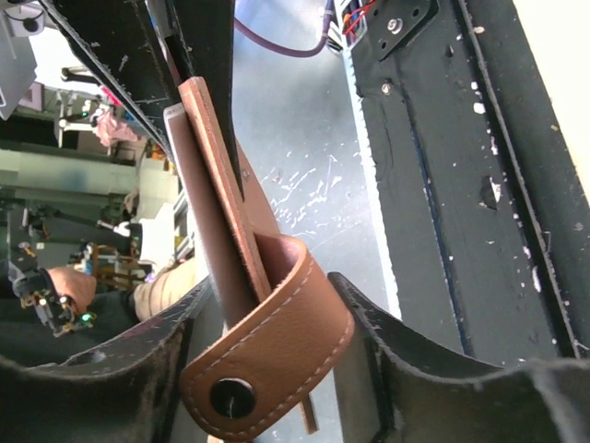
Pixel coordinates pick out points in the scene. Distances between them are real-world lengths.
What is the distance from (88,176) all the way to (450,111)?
5432 mm

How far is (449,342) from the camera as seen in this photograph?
0.290 metres

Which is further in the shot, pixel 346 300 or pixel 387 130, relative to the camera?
pixel 387 130

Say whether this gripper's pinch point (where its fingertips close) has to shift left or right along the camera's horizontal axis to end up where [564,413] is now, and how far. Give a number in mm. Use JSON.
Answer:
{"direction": "right", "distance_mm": 29}

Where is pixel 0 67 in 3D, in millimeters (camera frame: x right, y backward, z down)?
(-420, -553, -219)

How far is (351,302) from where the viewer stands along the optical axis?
0.361 ft

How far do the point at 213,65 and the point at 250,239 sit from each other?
0.047 meters

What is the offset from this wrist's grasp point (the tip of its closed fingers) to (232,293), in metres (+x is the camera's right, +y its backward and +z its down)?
(-0.008, 0.051, -0.004)

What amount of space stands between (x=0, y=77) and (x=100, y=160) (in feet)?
16.145

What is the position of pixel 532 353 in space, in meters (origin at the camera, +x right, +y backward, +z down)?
(0.145, -0.244, 0.081)

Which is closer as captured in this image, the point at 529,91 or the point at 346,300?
the point at 346,300

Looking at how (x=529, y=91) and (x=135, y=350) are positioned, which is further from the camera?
(x=529, y=91)

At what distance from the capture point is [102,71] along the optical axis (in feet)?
0.319

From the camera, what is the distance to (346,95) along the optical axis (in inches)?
16.71

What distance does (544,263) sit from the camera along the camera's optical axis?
24.6 centimetres

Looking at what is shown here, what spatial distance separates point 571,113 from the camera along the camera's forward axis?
0.773 ft

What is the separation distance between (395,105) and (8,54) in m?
0.624

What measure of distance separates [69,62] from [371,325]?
3.231 meters

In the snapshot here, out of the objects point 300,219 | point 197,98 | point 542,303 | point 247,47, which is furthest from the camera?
point 247,47

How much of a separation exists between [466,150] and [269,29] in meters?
0.428

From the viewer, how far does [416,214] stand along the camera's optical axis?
1.073 ft

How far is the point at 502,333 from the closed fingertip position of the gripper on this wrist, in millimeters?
189

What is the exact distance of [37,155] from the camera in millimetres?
4597

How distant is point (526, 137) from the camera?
0.262 metres

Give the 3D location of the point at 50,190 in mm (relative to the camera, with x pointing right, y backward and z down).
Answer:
(-3031, -4832, -383)

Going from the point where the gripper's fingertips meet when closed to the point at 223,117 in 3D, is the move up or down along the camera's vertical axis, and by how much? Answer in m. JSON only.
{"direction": "up", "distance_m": 0.051}

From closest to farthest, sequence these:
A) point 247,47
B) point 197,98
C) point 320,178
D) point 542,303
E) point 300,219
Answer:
point 197,98 < point 542,303 < point 320,178 < point 300,219 < point 247,47
